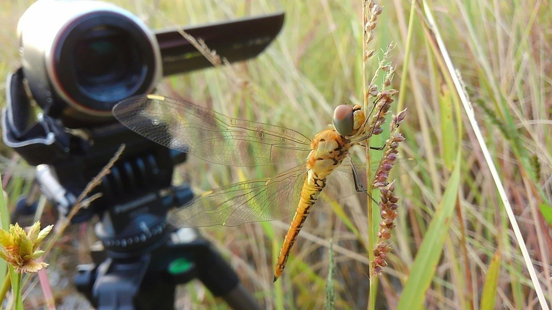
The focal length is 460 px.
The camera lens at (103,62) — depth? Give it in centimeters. around 20.4 cm
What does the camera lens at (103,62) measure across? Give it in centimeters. around 4.3 cm
